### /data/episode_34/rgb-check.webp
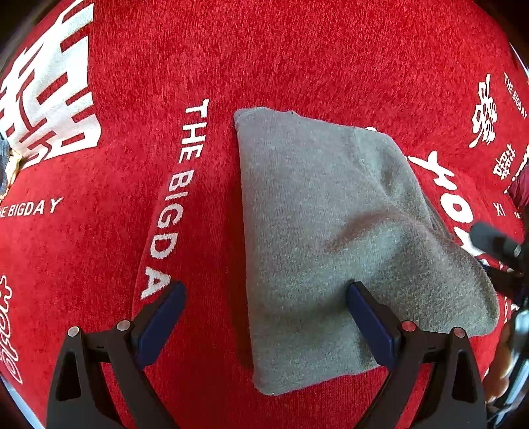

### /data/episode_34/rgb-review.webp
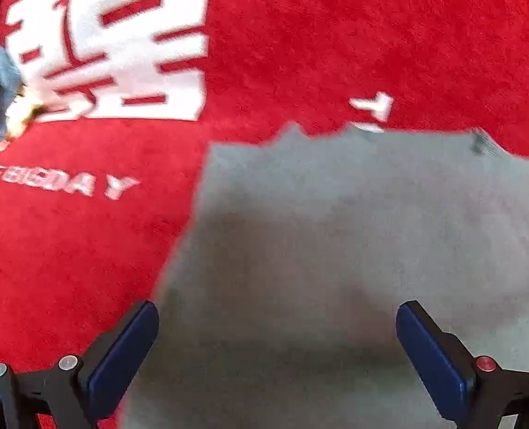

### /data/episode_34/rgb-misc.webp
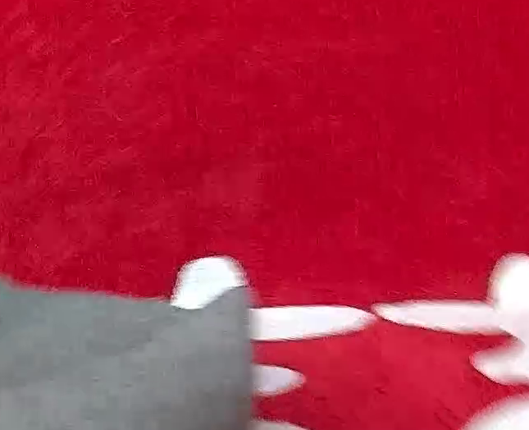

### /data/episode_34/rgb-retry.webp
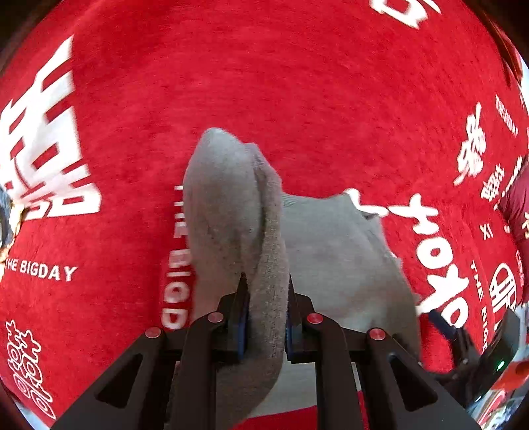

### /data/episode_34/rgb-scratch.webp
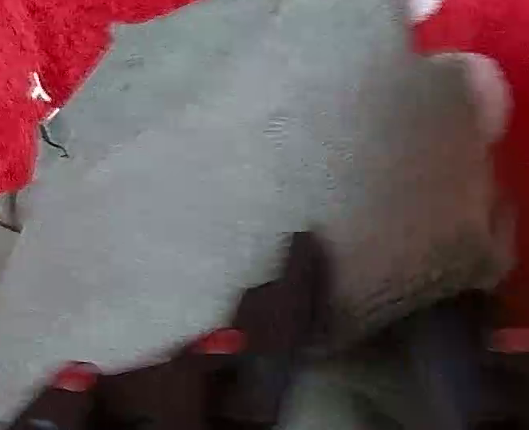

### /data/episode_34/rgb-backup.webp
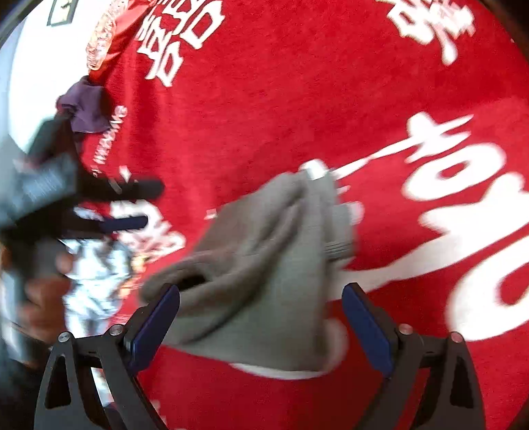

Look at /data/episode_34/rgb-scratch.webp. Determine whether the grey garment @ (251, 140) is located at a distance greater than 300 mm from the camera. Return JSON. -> {"answer": false}
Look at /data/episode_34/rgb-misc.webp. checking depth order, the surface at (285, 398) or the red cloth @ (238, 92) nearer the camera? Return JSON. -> {"answer": "surface at (285, 398)"}
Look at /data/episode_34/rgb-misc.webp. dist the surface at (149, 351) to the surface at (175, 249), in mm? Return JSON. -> {"answer_mm": 77}
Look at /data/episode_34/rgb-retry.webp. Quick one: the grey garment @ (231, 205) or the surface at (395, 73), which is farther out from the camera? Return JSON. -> {"answer": "surface at (395, 73)"}
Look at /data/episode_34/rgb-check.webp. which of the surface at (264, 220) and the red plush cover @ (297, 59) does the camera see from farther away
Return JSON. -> {"answer": "red plush cover @ (297, 59)"}
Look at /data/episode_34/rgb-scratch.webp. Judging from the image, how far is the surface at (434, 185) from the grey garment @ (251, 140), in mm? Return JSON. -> {"answer_mm": 78}
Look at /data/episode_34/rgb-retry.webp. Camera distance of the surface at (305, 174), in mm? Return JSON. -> {"answer_mm": 271}
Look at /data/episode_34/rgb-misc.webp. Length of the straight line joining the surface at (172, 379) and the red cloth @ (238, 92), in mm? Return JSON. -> {"answer_mm": 148}
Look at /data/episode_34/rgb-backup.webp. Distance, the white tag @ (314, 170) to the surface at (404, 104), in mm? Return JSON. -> {"answer_mm": 180}
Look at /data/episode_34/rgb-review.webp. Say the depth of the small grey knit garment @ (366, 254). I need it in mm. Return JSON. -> {"answer_mm": 173}
